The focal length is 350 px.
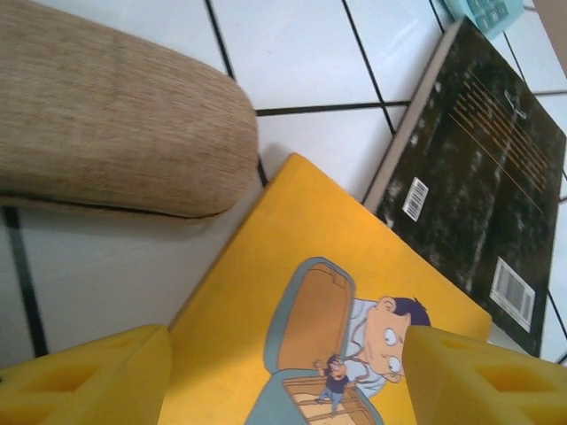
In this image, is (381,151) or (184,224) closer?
(184,224)

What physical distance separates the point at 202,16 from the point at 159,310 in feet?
0.471

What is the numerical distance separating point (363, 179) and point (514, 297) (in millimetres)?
118

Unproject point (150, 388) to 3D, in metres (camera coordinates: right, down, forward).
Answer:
(-0.031, 0.041, 0.083)

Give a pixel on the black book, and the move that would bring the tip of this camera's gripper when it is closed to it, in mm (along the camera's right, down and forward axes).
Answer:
[478,169], offset (126, -63, 132)

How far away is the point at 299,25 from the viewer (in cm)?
20.6

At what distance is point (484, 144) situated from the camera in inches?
9.25

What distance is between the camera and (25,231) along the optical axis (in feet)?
0.391

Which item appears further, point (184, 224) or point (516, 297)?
point (516, 297)

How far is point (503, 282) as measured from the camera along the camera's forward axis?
209mm

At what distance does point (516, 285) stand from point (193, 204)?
0.204 metres

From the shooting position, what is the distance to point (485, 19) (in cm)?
29.0

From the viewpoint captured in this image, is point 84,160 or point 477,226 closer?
point 84,160

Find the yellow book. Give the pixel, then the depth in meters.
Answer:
(267, 302), 0.139 meters

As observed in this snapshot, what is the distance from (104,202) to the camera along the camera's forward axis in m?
0.113

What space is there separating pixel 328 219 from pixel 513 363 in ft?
0.323

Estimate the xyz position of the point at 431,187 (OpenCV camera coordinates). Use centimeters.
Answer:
(8.5, -1.6, 19.9)

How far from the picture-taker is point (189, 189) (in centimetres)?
12.1

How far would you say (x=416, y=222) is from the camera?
186 millimetres
